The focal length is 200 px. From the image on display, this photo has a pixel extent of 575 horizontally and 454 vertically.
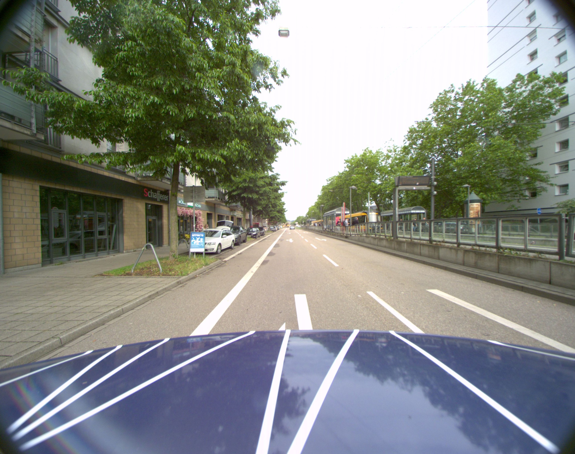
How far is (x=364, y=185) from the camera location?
40.8 m

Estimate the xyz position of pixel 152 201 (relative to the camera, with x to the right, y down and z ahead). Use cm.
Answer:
(-879, -180, 1308)

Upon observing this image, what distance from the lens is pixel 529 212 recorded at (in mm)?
27373

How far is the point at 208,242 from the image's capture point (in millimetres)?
11395

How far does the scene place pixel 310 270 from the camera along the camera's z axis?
7.64 metres

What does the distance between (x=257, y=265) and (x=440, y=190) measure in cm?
3440

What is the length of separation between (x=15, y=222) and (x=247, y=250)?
33.5 feet

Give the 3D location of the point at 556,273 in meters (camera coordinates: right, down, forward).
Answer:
(5.25, 0.87, 3.96)

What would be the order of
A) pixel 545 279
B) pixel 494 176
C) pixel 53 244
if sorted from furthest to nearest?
1. pixel 494 176
2. pixel 53 244
3. pixel 545 279

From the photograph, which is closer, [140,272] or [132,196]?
[140,272]

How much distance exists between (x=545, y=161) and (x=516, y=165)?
6.59 metres

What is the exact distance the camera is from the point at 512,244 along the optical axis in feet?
41.3

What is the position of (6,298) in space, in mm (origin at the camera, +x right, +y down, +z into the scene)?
(-6549, 1597, 4682)

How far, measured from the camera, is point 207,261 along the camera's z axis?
8870mm

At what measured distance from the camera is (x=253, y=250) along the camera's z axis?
1426 centimetres

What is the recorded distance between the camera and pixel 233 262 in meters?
9.74

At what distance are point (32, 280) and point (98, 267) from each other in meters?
1.84

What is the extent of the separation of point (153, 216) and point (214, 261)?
813 centimetres

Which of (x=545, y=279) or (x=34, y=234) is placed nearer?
(x=545, y=279)

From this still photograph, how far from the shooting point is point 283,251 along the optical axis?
1313 cm

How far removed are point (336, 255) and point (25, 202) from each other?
12391 mm

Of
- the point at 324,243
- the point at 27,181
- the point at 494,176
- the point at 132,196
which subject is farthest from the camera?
the point at 494,176

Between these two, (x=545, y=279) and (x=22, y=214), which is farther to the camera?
(x=22, y=214)
